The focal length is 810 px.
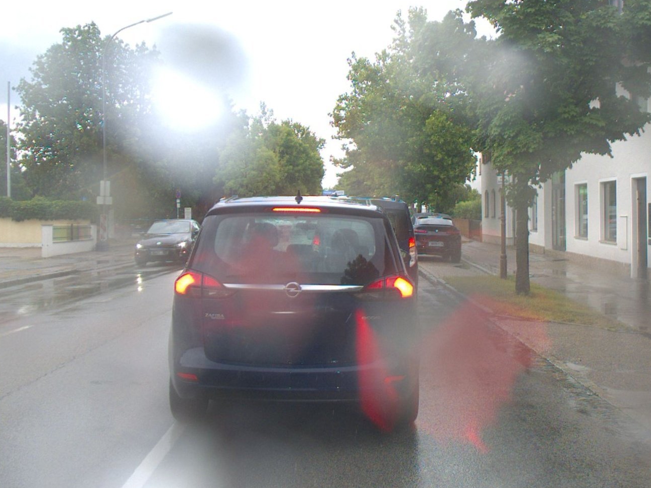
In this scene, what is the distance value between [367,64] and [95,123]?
45.6 feet

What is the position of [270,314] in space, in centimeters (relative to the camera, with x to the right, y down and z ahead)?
(-36, 44, 530)

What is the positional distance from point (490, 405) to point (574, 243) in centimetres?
760

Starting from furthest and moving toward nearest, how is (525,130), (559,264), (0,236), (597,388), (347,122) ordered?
1. (347,122)
2. (0,236)
3. (559,264)
4. (525,130)
5. (597,388)

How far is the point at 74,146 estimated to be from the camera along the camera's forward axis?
4070 centimetres

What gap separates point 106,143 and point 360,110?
13066 millimetres

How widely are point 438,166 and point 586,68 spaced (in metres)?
25.3

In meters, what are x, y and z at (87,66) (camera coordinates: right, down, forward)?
(-12.21, -8.72, 42.27)

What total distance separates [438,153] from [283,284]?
112 ft

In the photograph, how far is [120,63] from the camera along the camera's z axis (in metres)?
42.8

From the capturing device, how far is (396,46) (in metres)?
43.1

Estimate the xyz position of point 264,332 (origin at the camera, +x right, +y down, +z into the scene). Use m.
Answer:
(-0.39, 0.54, 5.28)

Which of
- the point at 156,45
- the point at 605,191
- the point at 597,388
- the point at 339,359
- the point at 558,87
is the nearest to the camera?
the point at 339,359

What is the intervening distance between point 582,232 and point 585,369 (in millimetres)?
18249

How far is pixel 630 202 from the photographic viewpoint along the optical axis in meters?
20.0

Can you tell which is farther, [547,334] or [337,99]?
[337,99]

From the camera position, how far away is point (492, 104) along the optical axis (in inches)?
542

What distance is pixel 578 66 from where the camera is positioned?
48.2 ft

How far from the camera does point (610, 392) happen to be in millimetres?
7205

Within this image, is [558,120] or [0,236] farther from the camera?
[0,236]

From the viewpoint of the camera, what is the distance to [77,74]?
42391 millimetres

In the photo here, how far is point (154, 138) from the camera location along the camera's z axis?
42826 mm

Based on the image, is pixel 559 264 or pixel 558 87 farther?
pixel 559 264
